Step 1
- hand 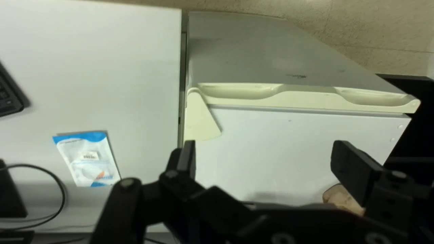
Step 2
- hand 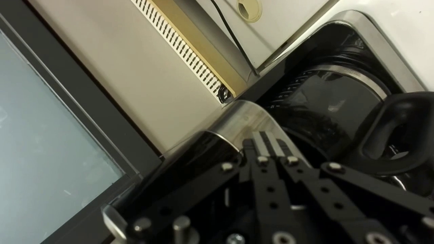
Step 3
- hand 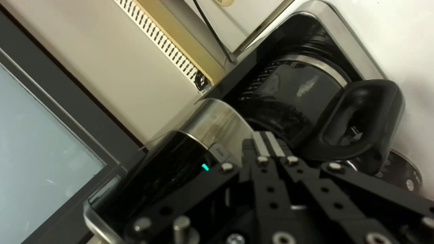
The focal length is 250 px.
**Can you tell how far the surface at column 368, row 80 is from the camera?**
around 0.286 metres

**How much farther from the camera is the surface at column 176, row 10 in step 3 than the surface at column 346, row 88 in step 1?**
0.117 metres

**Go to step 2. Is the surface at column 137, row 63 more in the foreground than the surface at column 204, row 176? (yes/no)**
no

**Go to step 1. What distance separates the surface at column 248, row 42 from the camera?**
around 0.769 metres

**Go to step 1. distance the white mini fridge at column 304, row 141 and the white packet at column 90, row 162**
around 0.595 metres

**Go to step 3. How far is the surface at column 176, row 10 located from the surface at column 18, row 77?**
around 0.378 metres

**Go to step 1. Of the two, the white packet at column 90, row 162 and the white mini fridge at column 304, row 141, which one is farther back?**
the white packet

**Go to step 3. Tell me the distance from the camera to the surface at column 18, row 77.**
around 0.490 metres

